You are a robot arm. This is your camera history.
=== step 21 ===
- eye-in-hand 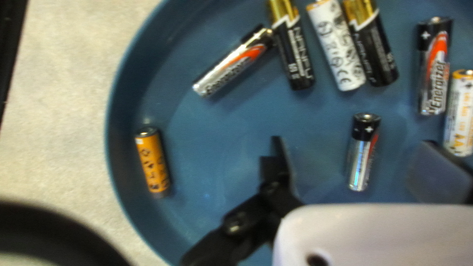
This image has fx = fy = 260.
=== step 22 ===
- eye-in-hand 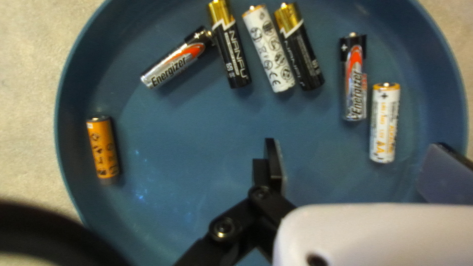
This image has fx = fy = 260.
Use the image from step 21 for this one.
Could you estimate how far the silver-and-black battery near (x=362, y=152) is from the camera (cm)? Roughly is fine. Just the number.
16
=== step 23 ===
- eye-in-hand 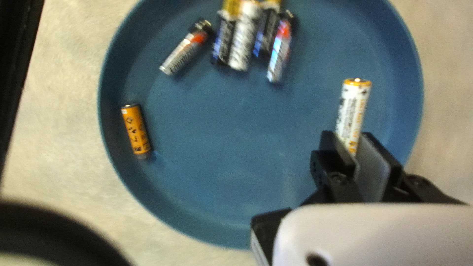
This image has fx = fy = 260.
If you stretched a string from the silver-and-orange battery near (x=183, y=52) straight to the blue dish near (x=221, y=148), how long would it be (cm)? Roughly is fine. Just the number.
9
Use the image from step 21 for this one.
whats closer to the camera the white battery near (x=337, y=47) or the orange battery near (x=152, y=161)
white battery
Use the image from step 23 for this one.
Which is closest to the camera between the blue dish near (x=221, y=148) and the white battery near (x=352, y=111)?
white battery
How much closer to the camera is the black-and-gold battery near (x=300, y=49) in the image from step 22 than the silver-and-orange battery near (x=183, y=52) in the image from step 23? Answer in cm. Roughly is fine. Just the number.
5
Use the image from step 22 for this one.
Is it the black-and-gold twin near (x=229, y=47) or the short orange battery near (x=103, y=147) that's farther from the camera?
short orange battery
